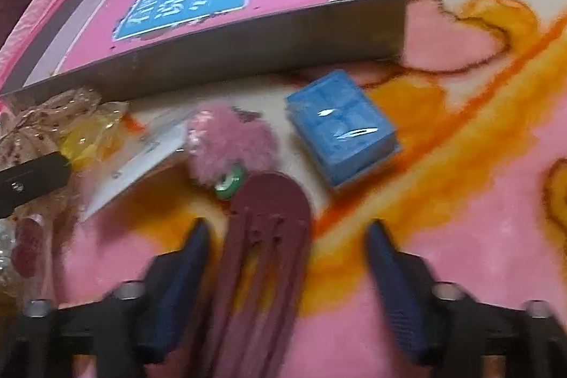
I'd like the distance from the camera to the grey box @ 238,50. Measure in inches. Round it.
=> 7 in
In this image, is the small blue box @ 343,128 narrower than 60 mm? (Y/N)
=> Y
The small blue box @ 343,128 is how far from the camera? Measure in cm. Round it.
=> 12 cm
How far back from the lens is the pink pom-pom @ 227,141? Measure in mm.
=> 124 mm
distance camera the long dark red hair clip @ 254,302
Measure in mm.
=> 103 mm
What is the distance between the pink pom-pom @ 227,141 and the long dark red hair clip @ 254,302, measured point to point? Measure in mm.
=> 60 mm
